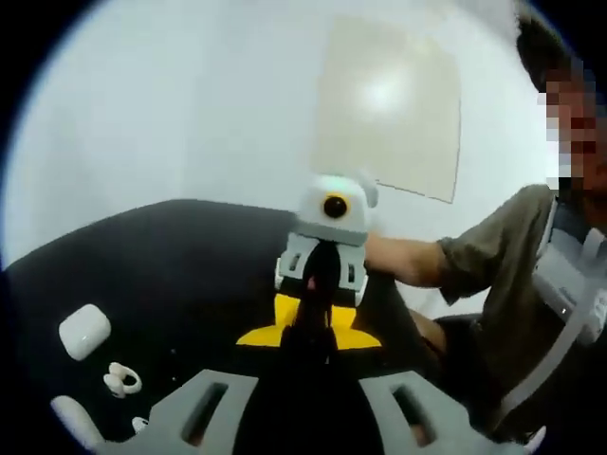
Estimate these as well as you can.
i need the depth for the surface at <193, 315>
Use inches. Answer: I'd estimate 6.0 in.
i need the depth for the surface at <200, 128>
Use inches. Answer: I'd estimate 24.6 in.
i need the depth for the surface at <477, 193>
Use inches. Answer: I'd estimate 26.3 in.
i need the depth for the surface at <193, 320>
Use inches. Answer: I'd estimate 5.8 in.
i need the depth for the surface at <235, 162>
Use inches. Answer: I'd estimate 26.3 in.
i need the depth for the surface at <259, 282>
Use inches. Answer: I'd estimate 9.2 in.
